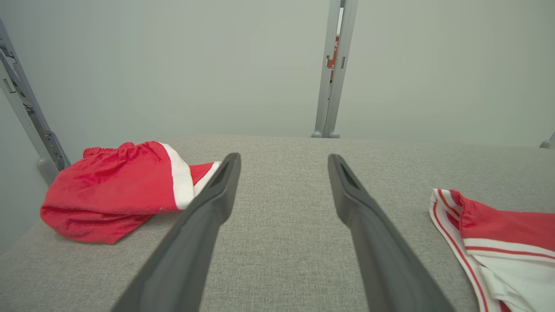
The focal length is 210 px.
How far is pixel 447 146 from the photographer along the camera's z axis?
44.4cm

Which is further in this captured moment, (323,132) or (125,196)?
(323,132)

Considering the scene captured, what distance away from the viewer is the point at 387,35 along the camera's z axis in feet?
2.05

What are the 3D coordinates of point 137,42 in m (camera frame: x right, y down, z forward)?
(-0.416, -0.318, 0.611)

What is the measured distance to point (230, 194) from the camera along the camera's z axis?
8.6 centimetres

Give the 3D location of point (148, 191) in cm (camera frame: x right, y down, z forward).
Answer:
(-14.6, 4.7, 23.7)

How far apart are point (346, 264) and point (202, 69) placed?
0.66m

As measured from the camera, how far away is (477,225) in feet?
0.71

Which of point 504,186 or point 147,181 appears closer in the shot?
point 147,181

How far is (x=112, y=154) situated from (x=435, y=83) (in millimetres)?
903

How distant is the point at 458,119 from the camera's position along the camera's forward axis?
769 millimetres

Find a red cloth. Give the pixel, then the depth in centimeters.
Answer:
(112, 190), 23.9 centimeters

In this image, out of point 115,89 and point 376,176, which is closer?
point 376,176

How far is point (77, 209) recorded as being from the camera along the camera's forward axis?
214mm

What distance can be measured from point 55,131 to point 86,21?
1.417 feet

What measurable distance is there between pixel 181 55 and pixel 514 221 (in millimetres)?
781

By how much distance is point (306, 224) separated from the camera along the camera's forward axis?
9.52 inches

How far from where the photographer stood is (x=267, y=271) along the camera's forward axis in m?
0.20
